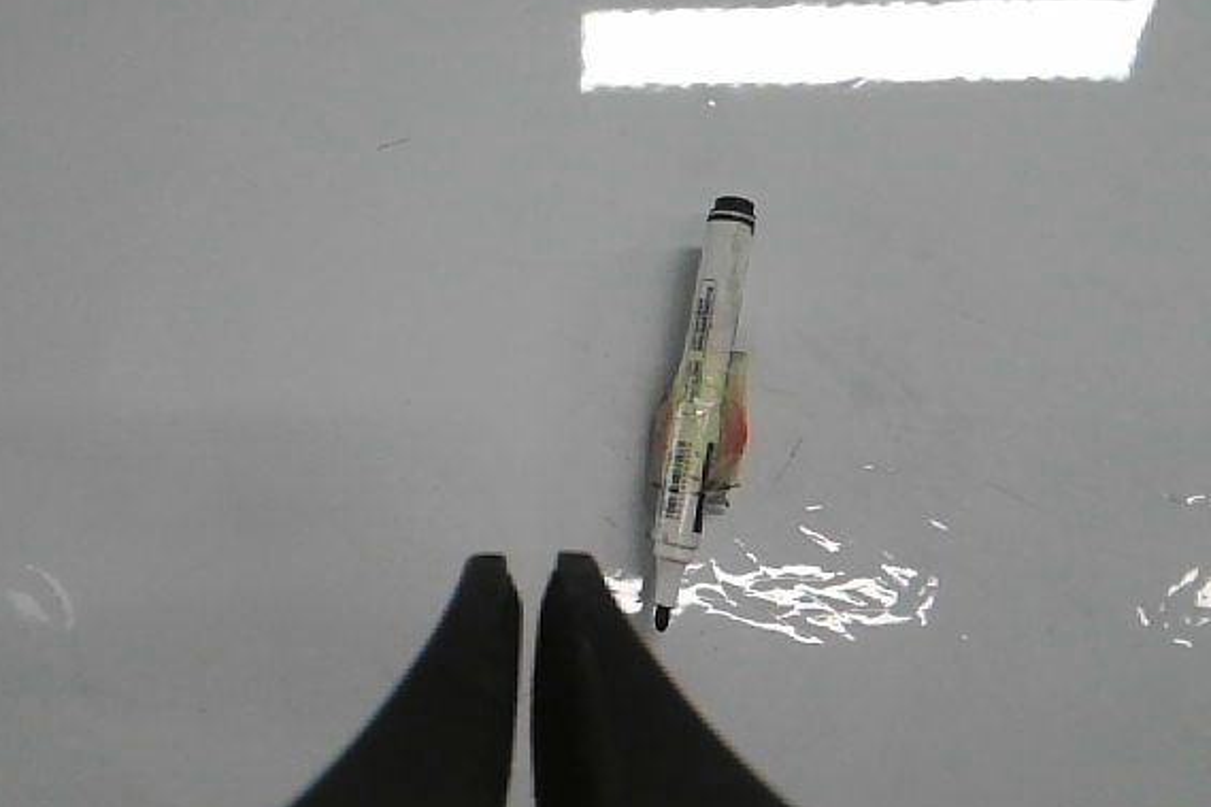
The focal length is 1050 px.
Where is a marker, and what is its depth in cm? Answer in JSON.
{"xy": [703, 373], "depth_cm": 32.5}
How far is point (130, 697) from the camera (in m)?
0.329
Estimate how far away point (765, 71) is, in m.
0.371
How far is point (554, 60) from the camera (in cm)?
37.0
